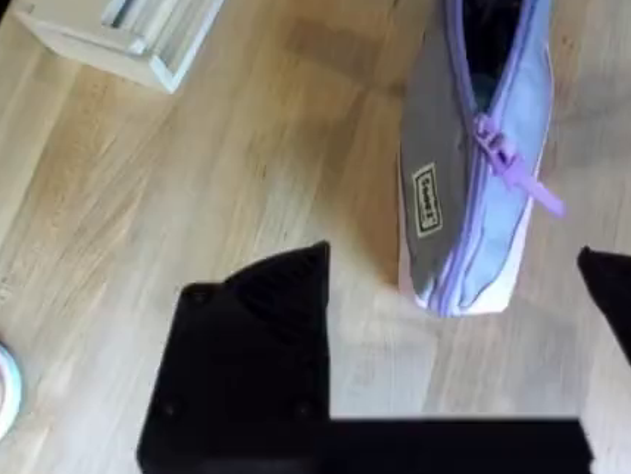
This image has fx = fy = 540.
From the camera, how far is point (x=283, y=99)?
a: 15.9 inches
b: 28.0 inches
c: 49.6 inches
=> a
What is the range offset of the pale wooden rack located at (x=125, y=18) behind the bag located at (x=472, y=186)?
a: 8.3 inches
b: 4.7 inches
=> b
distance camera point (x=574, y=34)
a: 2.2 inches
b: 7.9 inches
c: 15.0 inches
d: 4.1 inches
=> c
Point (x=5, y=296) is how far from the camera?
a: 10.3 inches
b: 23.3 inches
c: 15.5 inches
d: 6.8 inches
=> c
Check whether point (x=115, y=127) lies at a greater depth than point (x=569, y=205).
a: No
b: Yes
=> b
